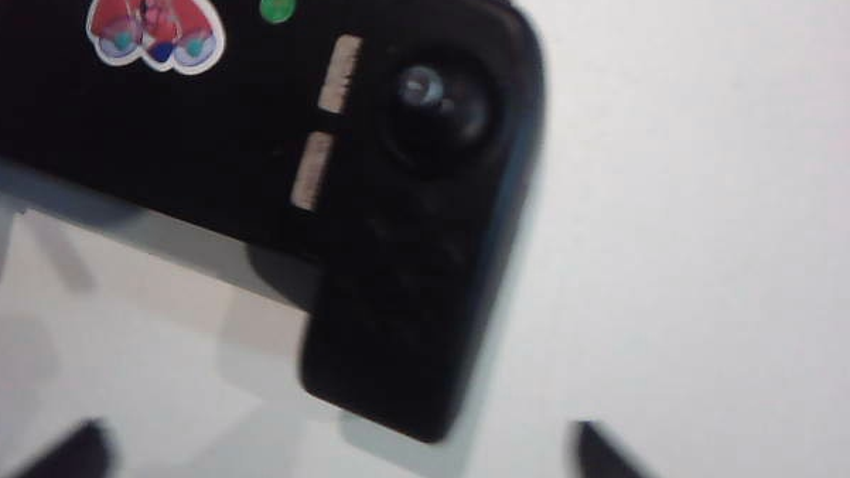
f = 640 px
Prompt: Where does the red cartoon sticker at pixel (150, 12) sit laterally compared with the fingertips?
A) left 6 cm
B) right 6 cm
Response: A

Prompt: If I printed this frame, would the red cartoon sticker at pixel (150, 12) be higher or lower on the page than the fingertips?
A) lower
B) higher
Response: B

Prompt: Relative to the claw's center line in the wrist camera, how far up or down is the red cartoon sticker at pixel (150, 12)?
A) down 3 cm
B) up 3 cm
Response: B

